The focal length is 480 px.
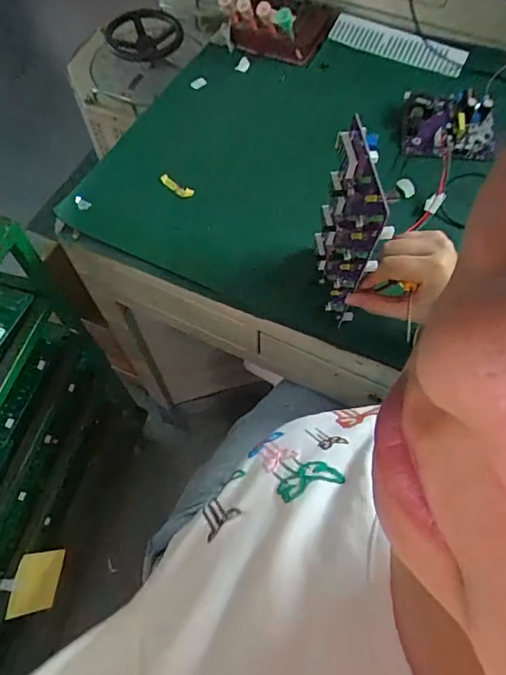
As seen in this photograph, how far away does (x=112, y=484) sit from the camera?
1063mm

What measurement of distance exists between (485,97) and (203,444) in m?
0.993

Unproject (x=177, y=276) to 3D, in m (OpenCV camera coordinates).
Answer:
(-0.089, -0.072, 0.571)

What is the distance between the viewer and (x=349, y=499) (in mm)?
246

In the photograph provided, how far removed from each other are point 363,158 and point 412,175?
24.2 cm

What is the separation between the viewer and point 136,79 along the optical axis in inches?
36.33

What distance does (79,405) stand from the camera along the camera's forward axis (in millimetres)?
921

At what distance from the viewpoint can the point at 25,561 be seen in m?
0.783

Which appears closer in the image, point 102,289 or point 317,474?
point 317,474

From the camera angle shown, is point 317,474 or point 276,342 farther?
point 276,342

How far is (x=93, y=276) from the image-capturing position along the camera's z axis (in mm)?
681

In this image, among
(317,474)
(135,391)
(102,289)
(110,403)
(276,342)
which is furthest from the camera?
(135,391)

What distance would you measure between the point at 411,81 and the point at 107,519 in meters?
1.023

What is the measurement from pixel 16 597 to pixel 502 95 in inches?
40.59

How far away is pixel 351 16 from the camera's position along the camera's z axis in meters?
0.724

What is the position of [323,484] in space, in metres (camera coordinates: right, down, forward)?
(0.040, 0.082, 0.270)

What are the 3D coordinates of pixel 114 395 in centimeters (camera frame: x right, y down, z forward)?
(-28.9, 12.2, 100.4)

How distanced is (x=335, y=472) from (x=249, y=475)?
0.211 ft

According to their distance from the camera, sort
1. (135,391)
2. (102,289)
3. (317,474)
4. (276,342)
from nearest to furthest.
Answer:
(317,474) < (276,342) < (102,289) < (135,391)

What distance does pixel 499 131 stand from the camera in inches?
24.92

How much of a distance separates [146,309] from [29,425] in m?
0.308

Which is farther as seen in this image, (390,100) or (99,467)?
(99,467)

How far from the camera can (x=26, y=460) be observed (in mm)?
814
